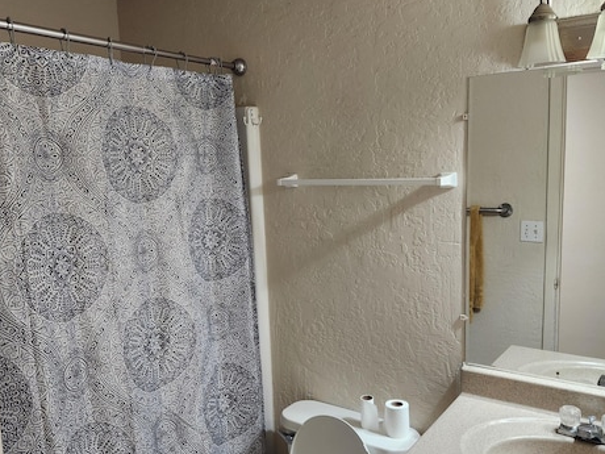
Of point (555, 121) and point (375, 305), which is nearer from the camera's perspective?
point (555, 121)

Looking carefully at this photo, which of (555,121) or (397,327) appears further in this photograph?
(397,327)

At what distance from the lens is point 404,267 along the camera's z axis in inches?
72.9

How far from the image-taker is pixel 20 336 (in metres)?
1.40

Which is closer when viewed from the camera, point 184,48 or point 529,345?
point 529,345

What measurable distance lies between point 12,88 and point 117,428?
98cm

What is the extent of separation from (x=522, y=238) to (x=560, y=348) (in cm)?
33

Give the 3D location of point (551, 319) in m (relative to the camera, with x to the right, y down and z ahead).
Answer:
(0.72, 0.27, 1.64)

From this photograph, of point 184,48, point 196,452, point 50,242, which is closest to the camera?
point 50,242

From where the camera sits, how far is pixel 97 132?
1.61 metres

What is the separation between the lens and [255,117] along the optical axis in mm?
2085

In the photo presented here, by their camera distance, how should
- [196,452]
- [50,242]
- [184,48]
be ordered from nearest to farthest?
[50,242]
[196,452]
[184,48]

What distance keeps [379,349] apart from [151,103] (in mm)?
1106

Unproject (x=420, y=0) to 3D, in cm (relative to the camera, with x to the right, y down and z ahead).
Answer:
(35, -67, 172)

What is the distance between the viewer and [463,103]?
5.55 feet

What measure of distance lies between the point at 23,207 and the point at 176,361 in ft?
2.28

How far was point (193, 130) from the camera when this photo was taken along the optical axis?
1.90 metres

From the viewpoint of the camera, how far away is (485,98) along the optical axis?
1658 mm

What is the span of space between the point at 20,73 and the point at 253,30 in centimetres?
88

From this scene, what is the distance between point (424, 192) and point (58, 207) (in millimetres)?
1074

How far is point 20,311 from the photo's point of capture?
140 centimetres

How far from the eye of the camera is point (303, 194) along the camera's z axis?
2.03 meters

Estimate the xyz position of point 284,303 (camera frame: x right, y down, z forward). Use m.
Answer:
(-0.07, 0.29, 2.15)
